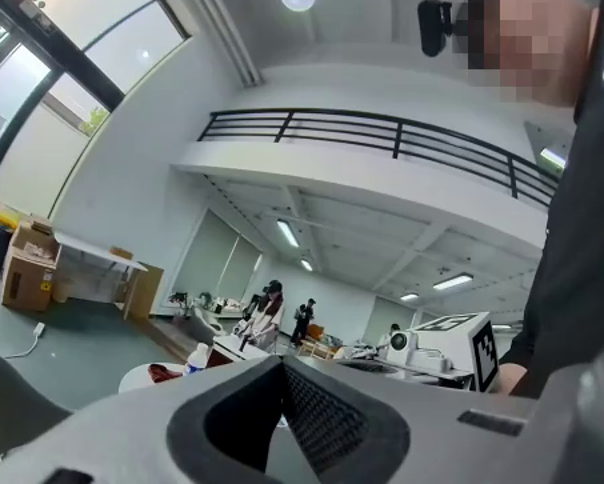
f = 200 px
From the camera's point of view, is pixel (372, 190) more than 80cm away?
yes
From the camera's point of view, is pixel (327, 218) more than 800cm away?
no
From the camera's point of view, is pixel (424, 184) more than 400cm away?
no
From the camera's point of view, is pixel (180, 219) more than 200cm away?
yes
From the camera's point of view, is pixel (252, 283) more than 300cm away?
yes
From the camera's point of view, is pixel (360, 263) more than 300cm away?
yes
